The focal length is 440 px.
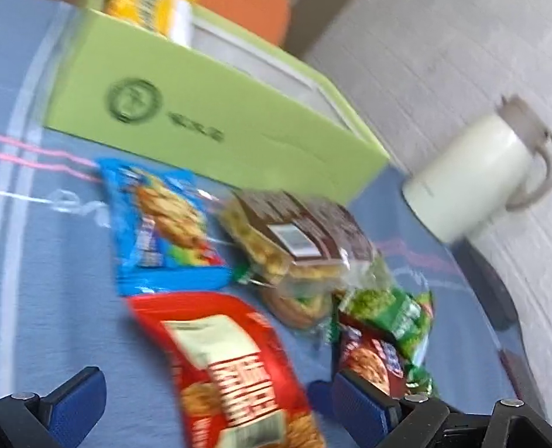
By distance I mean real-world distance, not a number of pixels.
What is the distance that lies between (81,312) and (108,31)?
0.561 ft

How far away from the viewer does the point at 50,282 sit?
194 mm

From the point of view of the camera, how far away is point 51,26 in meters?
0.375

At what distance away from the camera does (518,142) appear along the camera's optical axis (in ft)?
1.982

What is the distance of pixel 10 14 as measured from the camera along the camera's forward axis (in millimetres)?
347

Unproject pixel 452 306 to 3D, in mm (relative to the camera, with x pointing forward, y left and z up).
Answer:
(535, -234, -102)

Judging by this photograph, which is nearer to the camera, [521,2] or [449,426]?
[449,426]

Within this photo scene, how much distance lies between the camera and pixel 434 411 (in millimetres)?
93

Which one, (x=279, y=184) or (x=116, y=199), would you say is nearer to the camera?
(x=116, y=199)

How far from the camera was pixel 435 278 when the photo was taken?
0.558m

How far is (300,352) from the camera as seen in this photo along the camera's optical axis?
0.922 ft

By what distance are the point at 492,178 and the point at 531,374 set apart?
313mm

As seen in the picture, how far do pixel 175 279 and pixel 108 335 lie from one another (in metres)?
0.054

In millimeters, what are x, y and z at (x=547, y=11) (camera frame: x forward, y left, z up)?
(697, -571, 452)

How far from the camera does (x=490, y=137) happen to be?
62.6 centimetres

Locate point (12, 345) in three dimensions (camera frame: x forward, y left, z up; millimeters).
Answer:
(157, 113, -50)

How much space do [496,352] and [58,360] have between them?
1.855 ft

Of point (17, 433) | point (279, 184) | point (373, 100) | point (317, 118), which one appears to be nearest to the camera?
point (17, 433)

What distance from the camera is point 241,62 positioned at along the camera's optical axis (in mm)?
454

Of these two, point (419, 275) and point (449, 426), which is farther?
point (419, 275)

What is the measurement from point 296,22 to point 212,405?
1.239 metres

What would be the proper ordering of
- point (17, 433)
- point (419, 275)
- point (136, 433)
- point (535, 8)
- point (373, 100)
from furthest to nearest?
point (373, 100) > point (535, 8) > point (419, 275) > point (136, 433) > point (17, 433)

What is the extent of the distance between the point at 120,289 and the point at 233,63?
12.38 inches
